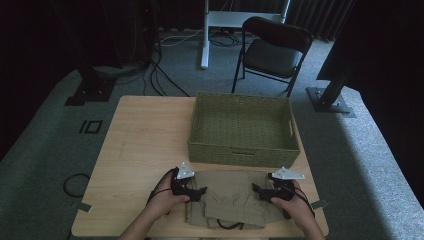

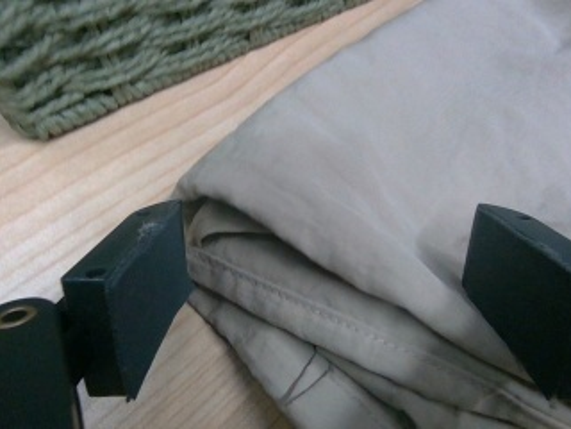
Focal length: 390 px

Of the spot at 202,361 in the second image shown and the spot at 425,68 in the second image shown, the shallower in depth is the spot at 202,361 in the second image shown.
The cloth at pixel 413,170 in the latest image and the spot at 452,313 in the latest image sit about 42 mm from each other.
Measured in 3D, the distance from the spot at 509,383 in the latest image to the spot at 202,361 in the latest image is 70 mm.
